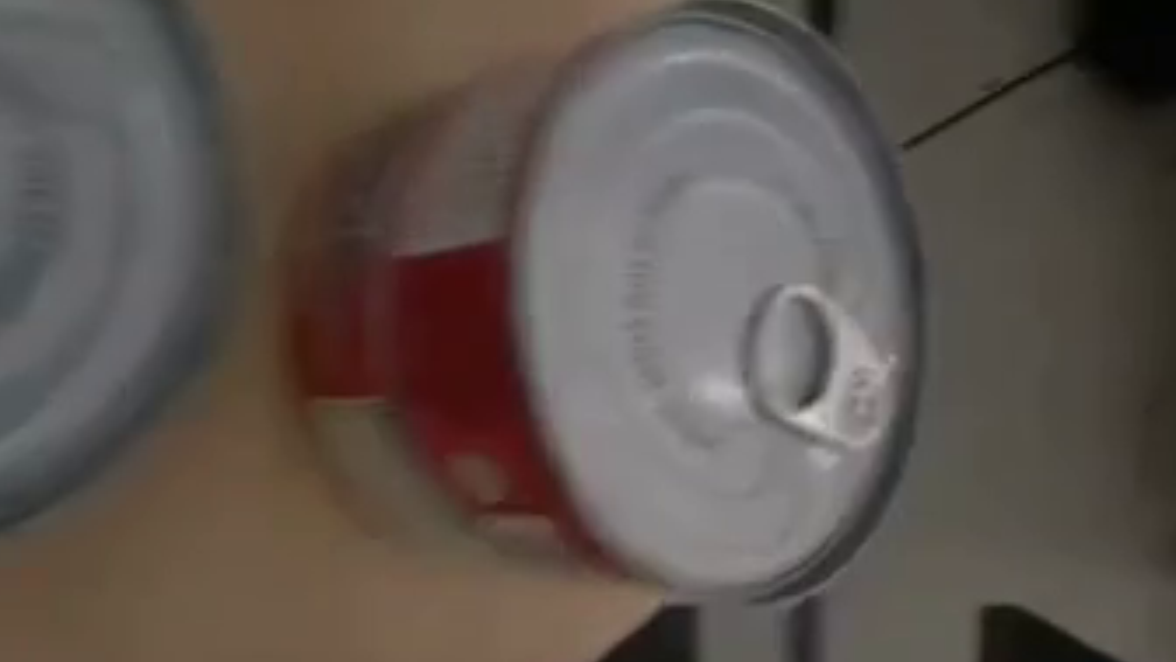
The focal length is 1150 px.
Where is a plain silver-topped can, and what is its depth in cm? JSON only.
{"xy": [607, 306], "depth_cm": 14.5}
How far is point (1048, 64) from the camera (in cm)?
192.6
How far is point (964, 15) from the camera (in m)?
1.753
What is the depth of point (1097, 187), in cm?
204.9
